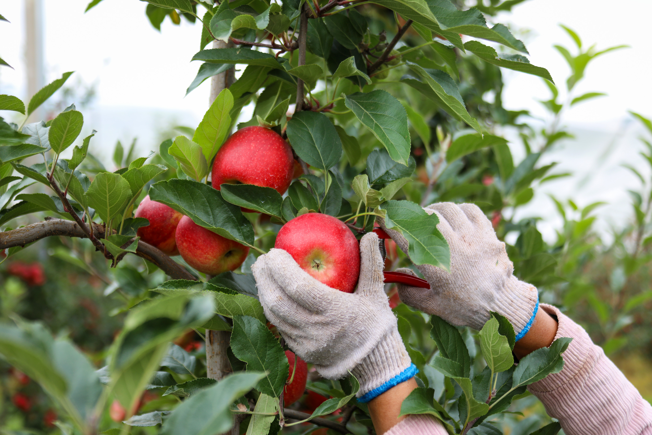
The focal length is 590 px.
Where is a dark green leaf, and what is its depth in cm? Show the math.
Position in the image: (204, 208)
Endpoints: (156, 183), (252, 234)
Span in the image = sqrt((252 - 156)**2 + (234 - 183)**2) = 109 px
Physical span ~ 10.2 cm
Depth = focal length * physical span / span in the image = 590 * 10.2 / 109 = 55.2 cm
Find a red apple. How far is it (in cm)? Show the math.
Position in the image: (323, 249)
Endpoints: (288, 222), (357, 277)
Span in the image = sqrt((357 - 288)**2 + (277 - 222)**2) = 88 px
Physical span ~ 8.0 cm
Depth = focal length * physical span / span in the image = 590 * 8.0 / 88 = 53.6 cm
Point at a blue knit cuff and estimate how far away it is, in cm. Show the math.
Position in the image: (390, 383)
Endpoints: (359, 402), (417, 368)
Span in the image = sqrt((417 - 359)**2 + (402 - 368)**2) = 67 px
Physical span ~ 6.0 cm
Depth = focal length * physical span / span in the image = 590 * 6.0 / 67 = 52.8 cm
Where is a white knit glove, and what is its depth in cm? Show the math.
Position in the image: (336, 320)
Endpoints: (258, 257), (409, 377)
Span in the image = sqrt((409 - 258)**2 + (377 - 257)**2) = 193 px
Physical span ~ 17.2 cm
Depth = focal length * physical span / span in the image = 590 * 17.2 / 193 = 52.6 cm
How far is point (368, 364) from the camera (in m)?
0.53
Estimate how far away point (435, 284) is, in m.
0.60
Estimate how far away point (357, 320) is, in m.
0.52
